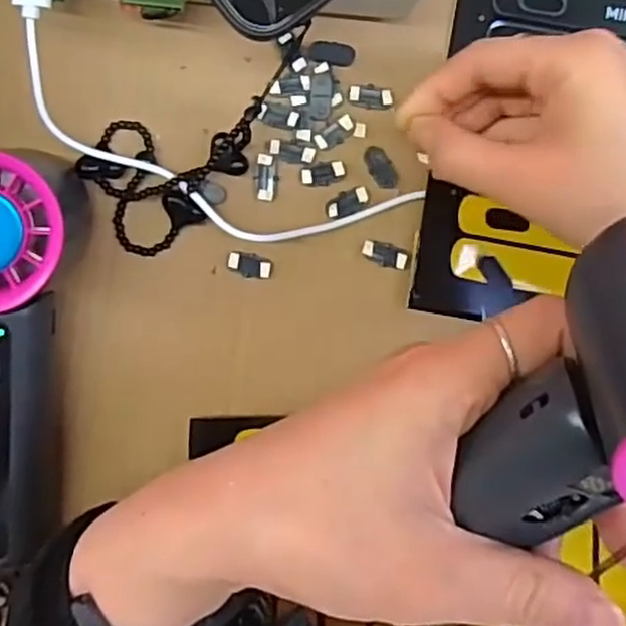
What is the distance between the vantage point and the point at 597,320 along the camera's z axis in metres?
0.173

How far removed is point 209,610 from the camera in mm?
250

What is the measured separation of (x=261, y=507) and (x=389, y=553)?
3.4cm

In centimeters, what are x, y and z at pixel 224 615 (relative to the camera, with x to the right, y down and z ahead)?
(-2.9, 9.3, 25.5)

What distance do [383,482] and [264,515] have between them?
32mm

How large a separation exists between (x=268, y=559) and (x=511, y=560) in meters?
0.062

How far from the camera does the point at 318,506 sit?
0.196 m

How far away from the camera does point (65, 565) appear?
233mm

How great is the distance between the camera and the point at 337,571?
19.3 cm

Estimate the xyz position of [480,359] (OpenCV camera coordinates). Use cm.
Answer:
(4.4, 1.0, 19.5)

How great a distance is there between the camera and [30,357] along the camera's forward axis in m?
0.276

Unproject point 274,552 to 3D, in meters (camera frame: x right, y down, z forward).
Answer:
(-0.010, 0.058, 0.197)

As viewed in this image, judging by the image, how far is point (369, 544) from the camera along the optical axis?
19.2 centimetres

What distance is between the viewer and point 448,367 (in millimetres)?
196

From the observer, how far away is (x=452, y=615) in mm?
195
